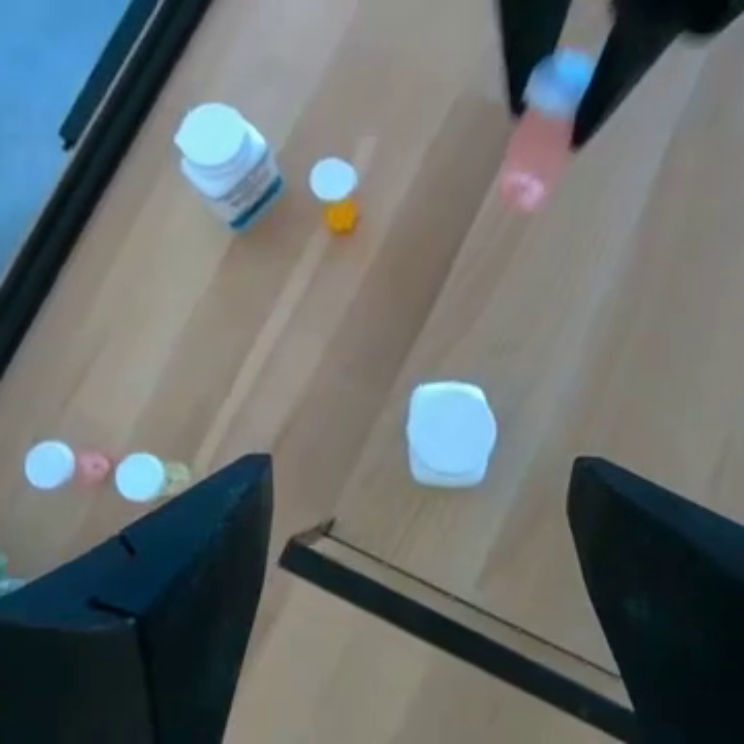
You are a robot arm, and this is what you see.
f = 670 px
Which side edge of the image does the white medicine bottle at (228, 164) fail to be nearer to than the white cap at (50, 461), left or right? Left.
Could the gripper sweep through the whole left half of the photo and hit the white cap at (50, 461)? Yes.
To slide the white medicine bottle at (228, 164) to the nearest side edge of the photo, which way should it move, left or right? Left.
